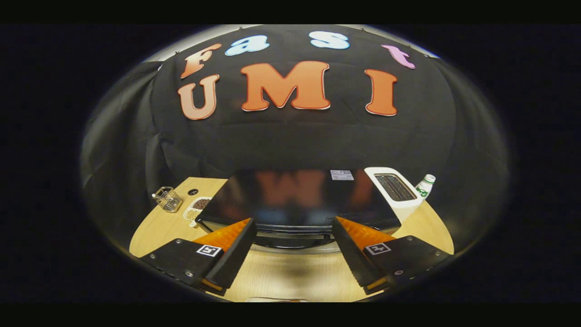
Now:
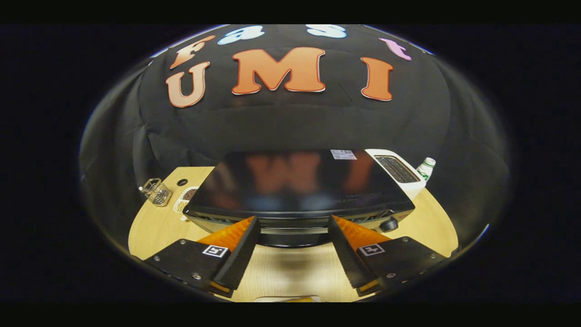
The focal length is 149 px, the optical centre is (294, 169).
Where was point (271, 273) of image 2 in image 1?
[273, 279]
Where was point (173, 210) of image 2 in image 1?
[183, 217]
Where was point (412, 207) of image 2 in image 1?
[402, 222]
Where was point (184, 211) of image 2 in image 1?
[196, 220]
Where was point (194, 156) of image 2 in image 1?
[205, 167]
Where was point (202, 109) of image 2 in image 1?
[214, 123]
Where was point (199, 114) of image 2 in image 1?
[211, 127]
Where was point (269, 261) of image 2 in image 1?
[271, 268]
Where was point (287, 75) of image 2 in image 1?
[293, 92]
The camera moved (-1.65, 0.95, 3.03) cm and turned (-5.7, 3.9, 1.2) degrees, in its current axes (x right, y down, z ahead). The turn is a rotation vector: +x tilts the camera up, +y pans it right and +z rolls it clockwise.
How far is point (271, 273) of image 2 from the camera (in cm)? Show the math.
In image 1: (273, 279)
Lens distortion: too large to triangulate
Depth ≈ 24.7 cm
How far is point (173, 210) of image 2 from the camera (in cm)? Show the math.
In image 1: (183, 217)
Lens distortion: too large to triangulate
Depth ≈ 38.7 cm
